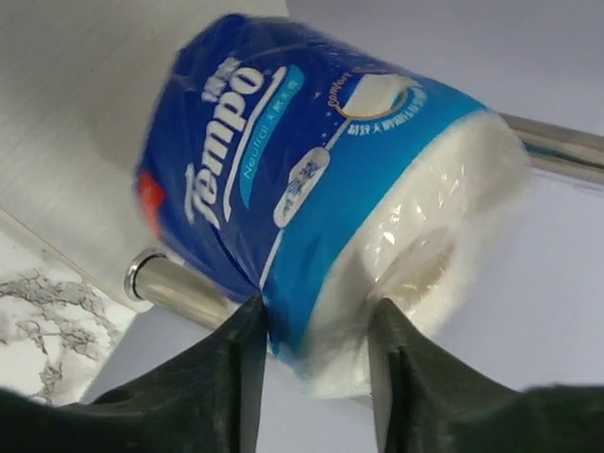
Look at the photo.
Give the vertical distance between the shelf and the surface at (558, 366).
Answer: 22.6 cm
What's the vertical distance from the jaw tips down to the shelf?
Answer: 12.1 cm
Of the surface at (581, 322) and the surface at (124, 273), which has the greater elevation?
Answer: the surface at (581, 322)
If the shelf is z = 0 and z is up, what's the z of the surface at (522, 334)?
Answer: 19.8 cm
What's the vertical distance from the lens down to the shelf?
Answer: 17.1 cm
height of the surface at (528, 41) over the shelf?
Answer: 13.7 cm
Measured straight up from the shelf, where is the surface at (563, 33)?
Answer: 15.6 cm
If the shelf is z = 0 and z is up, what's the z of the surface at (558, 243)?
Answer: 20.2 cm
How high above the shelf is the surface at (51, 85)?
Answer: 0.0 cm
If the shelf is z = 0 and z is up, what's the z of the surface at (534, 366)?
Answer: 21.2 cm
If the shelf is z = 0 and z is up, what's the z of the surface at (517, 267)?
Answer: 17.9 cm
